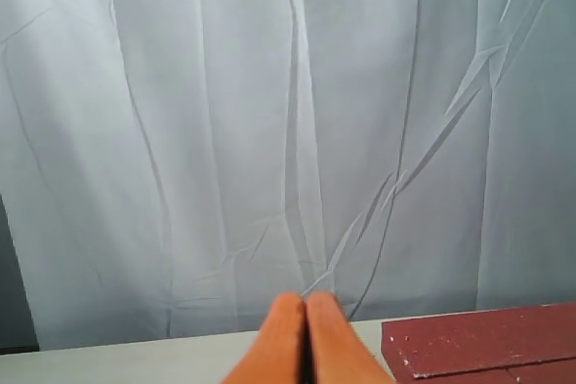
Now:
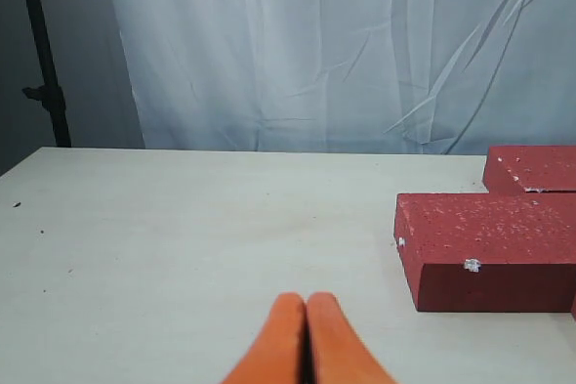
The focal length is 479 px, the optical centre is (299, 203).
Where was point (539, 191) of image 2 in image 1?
[426, 376]
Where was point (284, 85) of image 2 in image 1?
[193, 270]
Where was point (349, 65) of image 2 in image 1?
[253, 249]
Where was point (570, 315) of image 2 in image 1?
out of view
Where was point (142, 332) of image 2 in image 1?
out of view
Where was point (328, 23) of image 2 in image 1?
[231, 217]
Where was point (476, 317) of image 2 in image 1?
out of view
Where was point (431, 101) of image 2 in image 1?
[329, 274]
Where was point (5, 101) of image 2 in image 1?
out of view
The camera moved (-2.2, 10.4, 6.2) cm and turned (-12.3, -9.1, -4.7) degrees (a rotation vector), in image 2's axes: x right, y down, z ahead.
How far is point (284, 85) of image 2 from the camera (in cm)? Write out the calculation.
Match in image 1: (193, 270)
Lens distortion: small
With the camera's turn undone = (193, 270) rotated by (12.3, 9.1, 4.7) degrees = (270, 161)
Parallax in y = 161 - 85 = 76 px
Pixels from centre = 161 - 203 = -42 px
Depth = (focal length × move down - pixels from centre × move ahead) / parallax = (479 × 10.4 - (-42) × 6.2) / 76 = (4981.6 - (-260.4)) / 76 = 5242 / 76 = 69.0 cm
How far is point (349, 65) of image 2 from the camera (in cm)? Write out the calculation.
Match in image 1: (253, 249)
Lens distortion: small
With the camera's turn undone = (253, 249) rotated by (12.3, 9.1, 4.7) degrees = (330, 145)
Parallax in y = 145 - 65 = 80 px
Pixels from centre = 145 - 203 = -58 px
Depth = (focal length × move down - pixels from centre × move ahead) / parallax = (479 × 10.4 - (-58) × 6.2) / 80 = (4981.6 - (-359.6)) / 80 = 5341.2 / 80 = 66.8 cm
